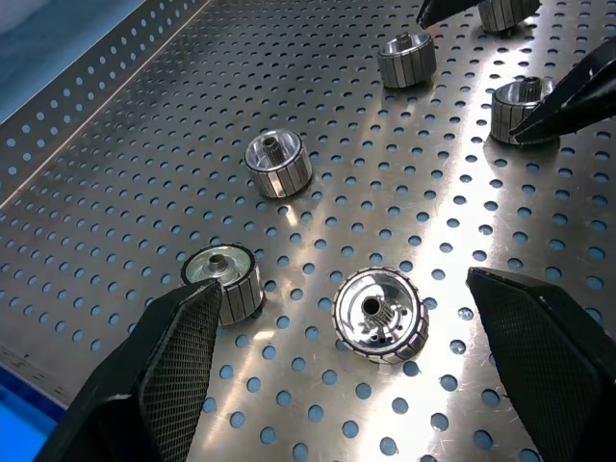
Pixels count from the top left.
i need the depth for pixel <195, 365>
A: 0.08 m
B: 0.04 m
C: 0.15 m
A: 0.08 m
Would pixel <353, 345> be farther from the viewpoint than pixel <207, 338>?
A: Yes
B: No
A: Yes
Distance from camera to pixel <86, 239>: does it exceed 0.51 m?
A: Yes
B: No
B: No
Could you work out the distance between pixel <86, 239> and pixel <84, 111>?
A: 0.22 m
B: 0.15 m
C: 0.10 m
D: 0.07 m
B: 0.15 m
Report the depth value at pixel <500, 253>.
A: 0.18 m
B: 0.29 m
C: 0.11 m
A: 0.18 m
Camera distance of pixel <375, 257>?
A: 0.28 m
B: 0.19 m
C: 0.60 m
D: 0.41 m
B: 0.19 m
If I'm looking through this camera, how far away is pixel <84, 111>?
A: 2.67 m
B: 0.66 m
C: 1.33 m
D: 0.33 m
D: 0.33 m
